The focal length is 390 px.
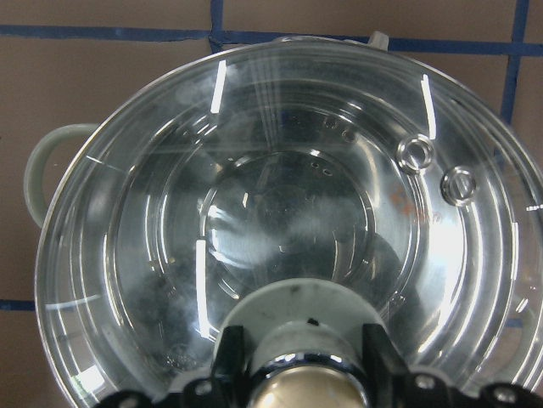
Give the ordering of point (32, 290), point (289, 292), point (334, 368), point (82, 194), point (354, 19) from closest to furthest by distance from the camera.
point (334, 368) < point (289, 292) < point (82, 194) < point (354, 19) < point (32, 290)

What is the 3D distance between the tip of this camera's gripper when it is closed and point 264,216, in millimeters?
108

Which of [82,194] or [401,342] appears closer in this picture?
[82,194]

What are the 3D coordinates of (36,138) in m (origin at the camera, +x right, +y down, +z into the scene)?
(-0.201, -0.055, 0.334)

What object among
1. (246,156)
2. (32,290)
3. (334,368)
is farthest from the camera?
(32,290)

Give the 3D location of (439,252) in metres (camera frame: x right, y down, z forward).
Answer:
(0.099, 0.028, 0.234)

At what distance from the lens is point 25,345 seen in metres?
0.370

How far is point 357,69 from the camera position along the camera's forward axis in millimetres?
192

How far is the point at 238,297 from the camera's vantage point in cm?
26.3

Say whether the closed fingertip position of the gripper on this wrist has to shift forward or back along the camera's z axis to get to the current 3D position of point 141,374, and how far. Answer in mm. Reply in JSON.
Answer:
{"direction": "forward", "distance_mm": 63}

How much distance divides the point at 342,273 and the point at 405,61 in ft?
0.495

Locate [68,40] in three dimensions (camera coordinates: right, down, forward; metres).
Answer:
(-0.166, -0.133, 0.319)

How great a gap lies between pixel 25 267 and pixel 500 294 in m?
0.375

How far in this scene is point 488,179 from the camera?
0.651 feet

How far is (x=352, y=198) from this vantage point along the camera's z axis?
25.4 cm

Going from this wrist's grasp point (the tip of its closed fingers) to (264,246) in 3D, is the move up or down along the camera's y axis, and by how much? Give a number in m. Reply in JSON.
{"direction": "up", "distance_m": 0.030}

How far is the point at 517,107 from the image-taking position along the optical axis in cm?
32.4

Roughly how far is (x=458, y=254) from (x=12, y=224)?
1.178 feet

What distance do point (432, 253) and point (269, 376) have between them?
5.86 inches

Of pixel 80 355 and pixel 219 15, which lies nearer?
pixel 80 355

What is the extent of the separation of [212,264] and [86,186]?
0.094 m

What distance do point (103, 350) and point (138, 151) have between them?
0.356 feet

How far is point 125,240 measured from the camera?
22.7cm

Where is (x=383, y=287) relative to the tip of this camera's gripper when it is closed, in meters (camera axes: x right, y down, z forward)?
(0.065, 0.000, 0.112)

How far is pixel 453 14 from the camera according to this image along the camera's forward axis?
31.1 cm

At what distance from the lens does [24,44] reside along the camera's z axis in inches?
12.59

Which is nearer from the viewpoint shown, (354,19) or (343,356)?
(343,356)
